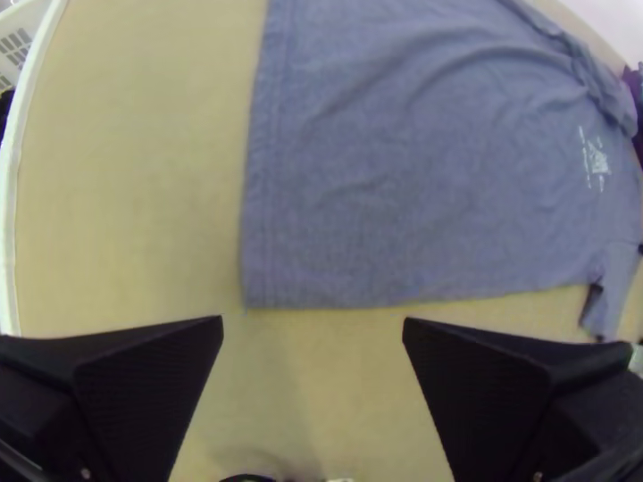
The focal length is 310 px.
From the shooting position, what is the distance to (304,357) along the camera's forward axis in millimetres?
212

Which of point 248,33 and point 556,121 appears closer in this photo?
point 248,33

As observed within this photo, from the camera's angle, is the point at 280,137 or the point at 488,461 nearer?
the point at 488,461

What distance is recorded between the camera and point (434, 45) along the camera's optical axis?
0.23m

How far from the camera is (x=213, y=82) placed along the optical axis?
20.2cm

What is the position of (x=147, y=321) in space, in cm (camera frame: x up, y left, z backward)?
(-5.8, 12.5, -19.1)

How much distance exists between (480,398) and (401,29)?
0.29 metres

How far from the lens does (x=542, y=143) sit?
0.859ft

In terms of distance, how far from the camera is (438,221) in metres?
0.23

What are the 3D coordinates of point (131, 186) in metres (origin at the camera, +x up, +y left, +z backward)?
(0.040, 0.137, -0.190)

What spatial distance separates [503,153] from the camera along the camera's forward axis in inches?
9.77

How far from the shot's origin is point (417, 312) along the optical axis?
229 mm

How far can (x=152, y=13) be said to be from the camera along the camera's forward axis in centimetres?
19.0

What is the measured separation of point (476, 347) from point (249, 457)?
0.742ft

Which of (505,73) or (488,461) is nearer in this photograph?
(488,461)

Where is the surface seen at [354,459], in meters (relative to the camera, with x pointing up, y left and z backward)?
(-0.190, -0.030, -0.219)

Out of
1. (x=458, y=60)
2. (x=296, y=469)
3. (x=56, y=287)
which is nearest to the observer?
(x=56, y=287)

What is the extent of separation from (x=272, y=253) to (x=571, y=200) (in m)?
0.34

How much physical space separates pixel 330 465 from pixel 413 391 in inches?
3.84

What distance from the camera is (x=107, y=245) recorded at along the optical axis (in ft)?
0.61

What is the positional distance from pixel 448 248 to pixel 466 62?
187mm

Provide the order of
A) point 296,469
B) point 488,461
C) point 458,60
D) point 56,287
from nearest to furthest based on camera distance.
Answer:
1. point 488,461
2. point 56,287
3. point 296,469
4. point 458,60

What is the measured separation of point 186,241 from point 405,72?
0.22 m
